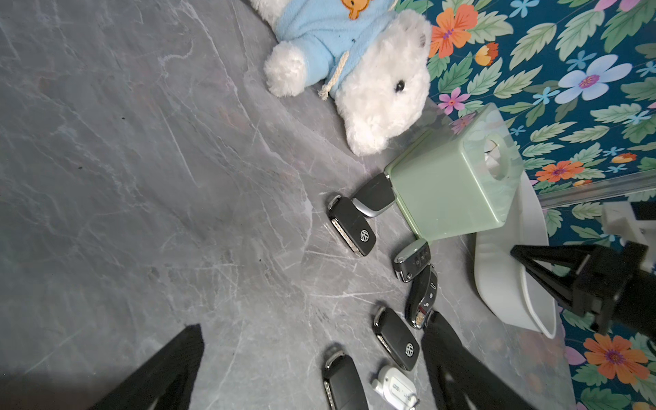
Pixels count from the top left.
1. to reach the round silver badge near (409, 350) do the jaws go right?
Yes
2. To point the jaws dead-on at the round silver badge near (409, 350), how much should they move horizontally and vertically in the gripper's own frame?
Right: 10.1 cm, down: 15.5 cm
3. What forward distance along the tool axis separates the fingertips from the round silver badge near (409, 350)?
Approx. 9.4 cm
